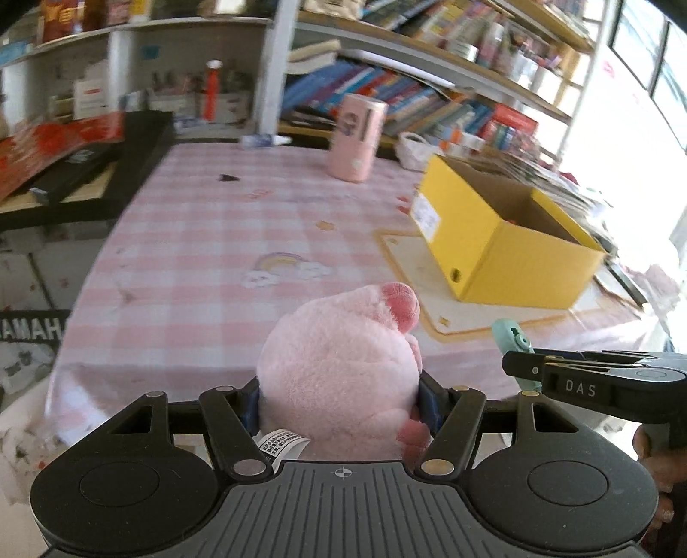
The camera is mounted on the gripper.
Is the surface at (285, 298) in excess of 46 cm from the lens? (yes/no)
no
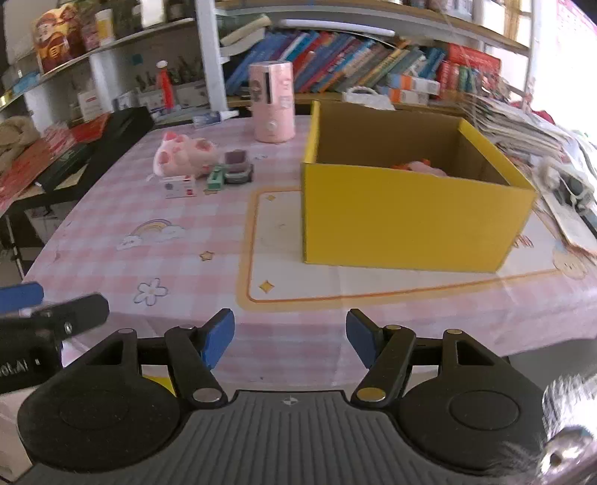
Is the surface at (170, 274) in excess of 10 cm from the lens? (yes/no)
yes
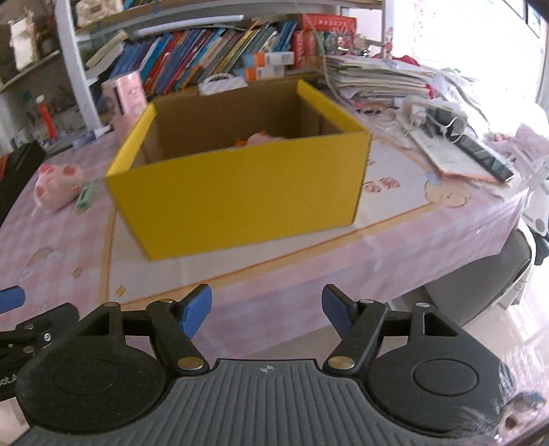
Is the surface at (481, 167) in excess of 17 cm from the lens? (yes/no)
yes
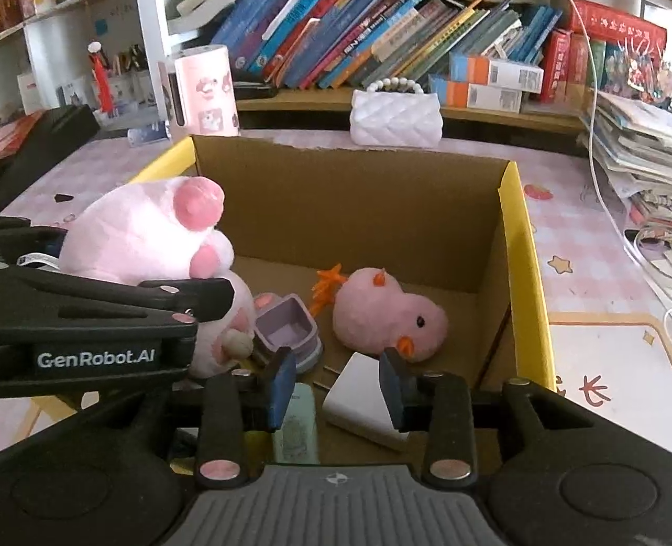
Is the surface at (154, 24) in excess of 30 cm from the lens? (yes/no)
yes
